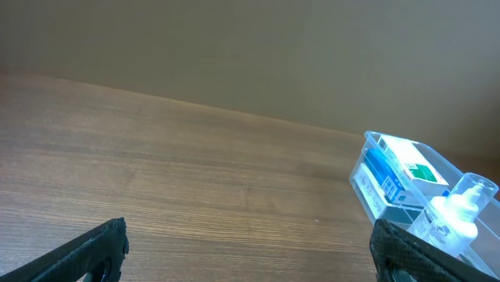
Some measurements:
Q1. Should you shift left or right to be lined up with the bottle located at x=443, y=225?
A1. Hmm, right.

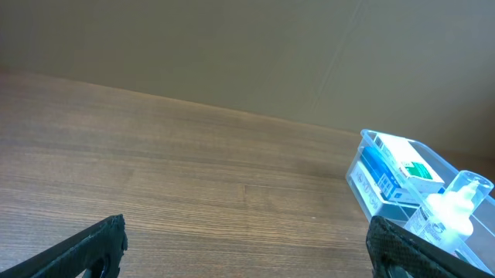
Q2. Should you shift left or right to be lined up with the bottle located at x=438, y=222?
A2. Hmm, right.

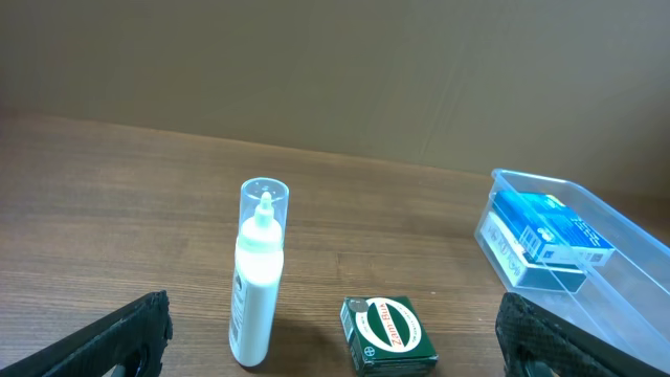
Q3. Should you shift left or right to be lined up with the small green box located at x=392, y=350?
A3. Hmm, right.

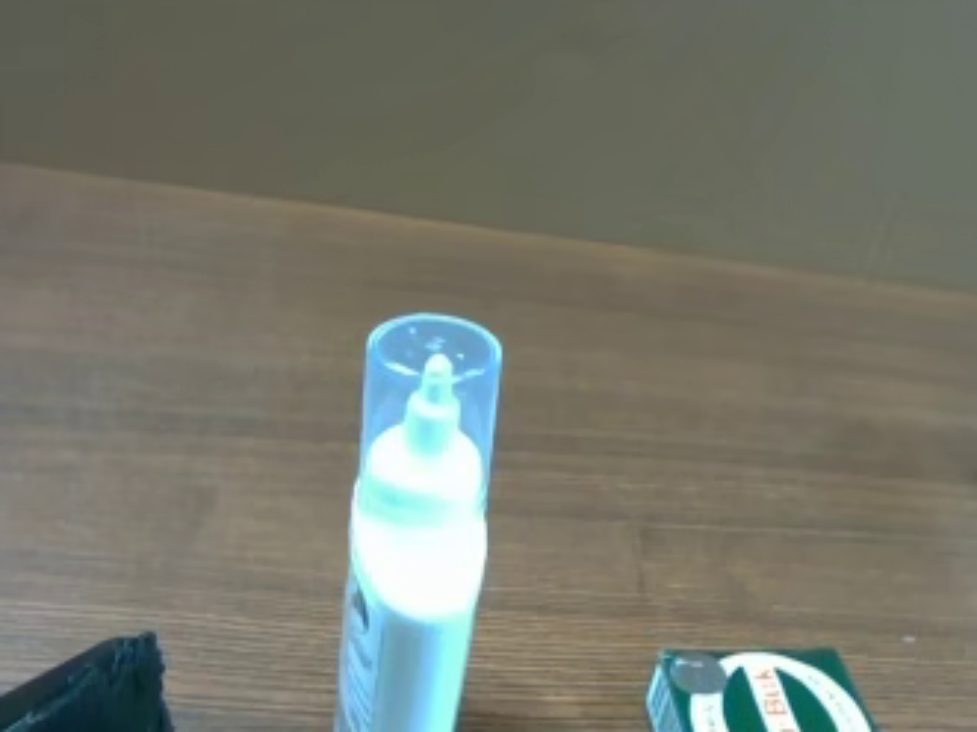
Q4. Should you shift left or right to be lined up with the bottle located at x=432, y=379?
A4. Hmm, left.

